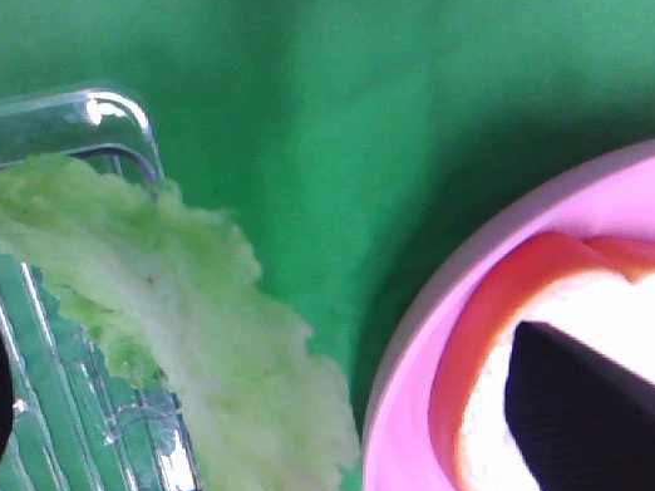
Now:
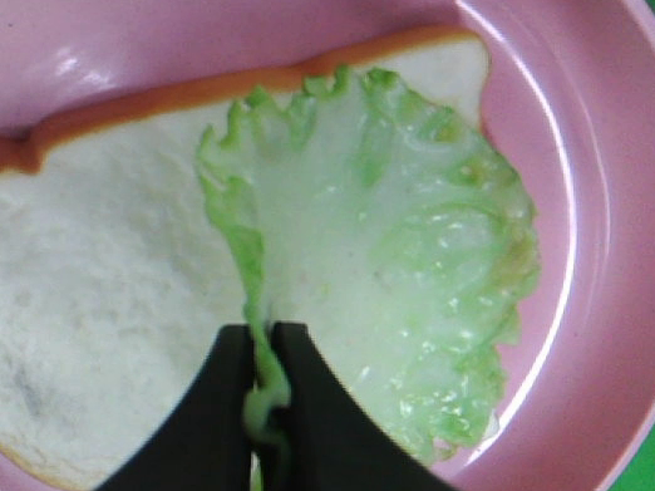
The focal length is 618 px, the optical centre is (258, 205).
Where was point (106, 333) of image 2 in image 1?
hidden
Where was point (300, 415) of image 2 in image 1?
on the gripper
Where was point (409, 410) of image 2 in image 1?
out of view
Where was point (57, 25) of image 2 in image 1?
out of view
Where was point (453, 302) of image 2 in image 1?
out of view
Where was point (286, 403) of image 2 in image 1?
on the gripper
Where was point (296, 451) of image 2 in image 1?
on the gripper
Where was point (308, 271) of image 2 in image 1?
out of view
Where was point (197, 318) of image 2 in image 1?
out of view
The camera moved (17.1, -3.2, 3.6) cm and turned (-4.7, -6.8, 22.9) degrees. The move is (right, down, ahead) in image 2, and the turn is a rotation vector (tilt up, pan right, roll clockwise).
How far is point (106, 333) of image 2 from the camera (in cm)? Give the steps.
In image 1: hidden, so can't triangulate
Estimated depth ≈ 14.0 cm
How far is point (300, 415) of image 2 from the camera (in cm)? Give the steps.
In image 1: it moves with the camera, so can't triangulate
Estimated depth ≈ 8.4 cm
